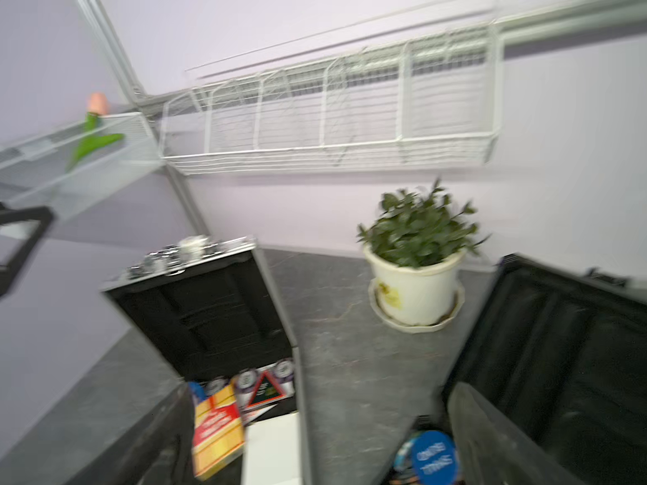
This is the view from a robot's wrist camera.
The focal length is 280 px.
What's the spacing between the jaw tips and the dark case near 611,347? Reply in plain English. -> Estimated at 38.1 cm.
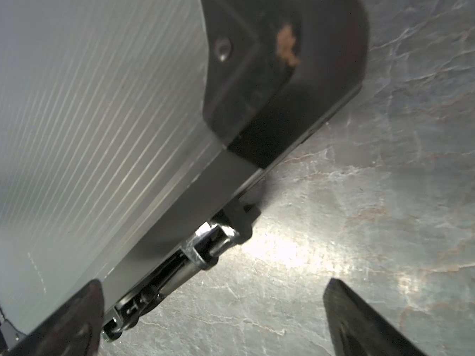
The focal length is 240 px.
What's the spacing between the jaw tips and the larger dark grey plastic case near 77,108? Reply in plain English. -> Estimated at 9.6 cm.
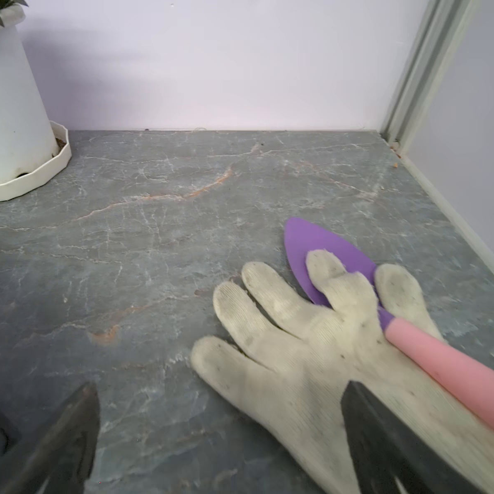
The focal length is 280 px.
What's the spacing between the jaw tips and the pink handle near 465,365? Reply in plain English. -> Estimated at 14.9 cm.
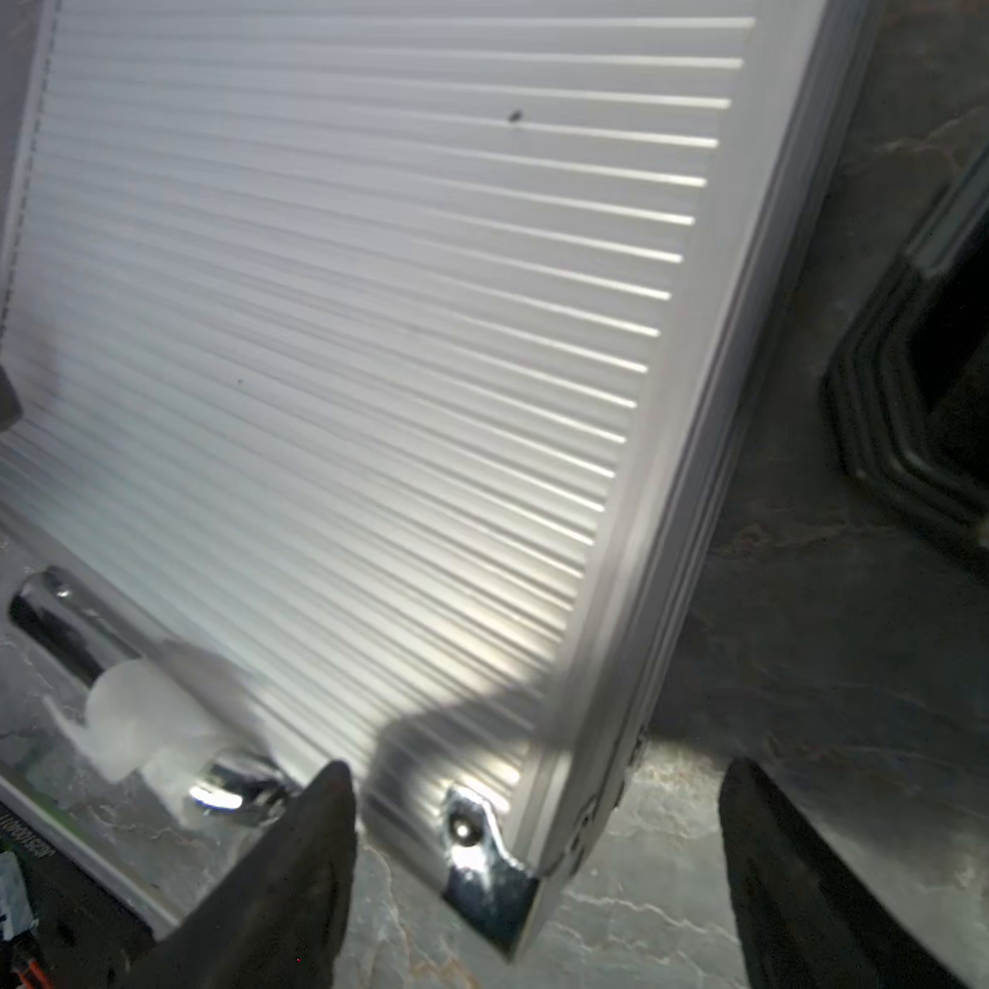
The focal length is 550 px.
What's the spacing between the jaw tips and the handle near 126,667? Reply in plain English. -> Estimated at 9.1 cm.
